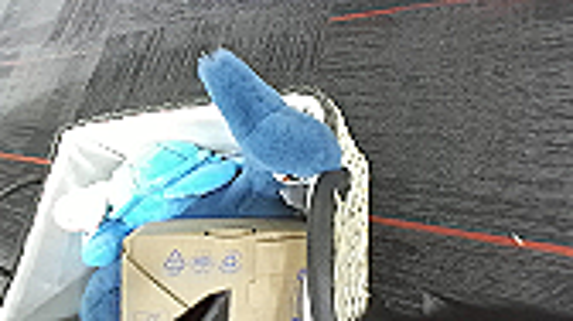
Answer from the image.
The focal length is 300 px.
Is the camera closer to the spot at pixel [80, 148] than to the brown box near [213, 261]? no
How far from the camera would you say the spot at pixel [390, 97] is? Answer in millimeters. 420 millimeters
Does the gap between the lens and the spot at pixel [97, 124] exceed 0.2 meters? yes
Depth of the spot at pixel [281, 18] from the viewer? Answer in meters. 0.563 meters
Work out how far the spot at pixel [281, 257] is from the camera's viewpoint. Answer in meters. 0.250 meters
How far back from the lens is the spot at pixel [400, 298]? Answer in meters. 0.332 meters
